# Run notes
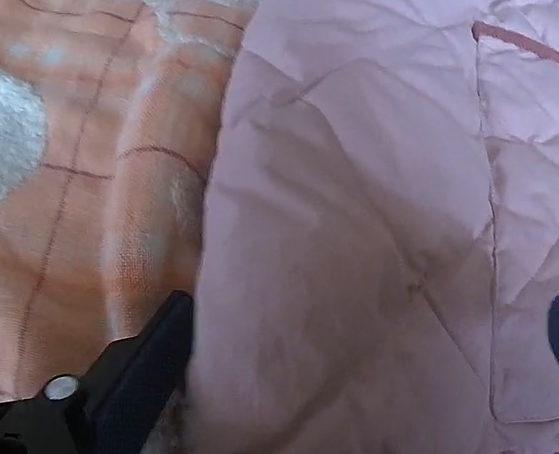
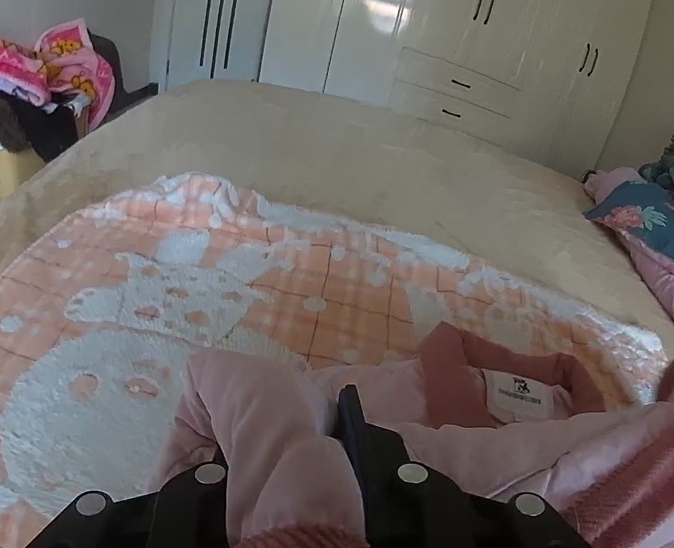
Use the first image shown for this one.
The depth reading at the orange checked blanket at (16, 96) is 6 inches.
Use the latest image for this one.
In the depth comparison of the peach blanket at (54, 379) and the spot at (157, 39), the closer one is the peach blanket at (54, 379).
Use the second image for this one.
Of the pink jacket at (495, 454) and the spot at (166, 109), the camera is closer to the pink jacket at (495, 454).
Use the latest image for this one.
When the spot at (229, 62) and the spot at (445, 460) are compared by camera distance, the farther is the spot at (229, 62).
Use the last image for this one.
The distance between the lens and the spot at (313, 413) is 4 inches.
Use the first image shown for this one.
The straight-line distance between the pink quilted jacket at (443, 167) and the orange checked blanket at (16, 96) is 6 inches.
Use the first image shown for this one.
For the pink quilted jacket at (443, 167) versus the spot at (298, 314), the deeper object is the pink quilted jacket at (443, 167).
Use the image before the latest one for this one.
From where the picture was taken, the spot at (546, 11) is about 8 inches away.
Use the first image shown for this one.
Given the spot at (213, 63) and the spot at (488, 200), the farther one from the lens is the spot at (213, 63).
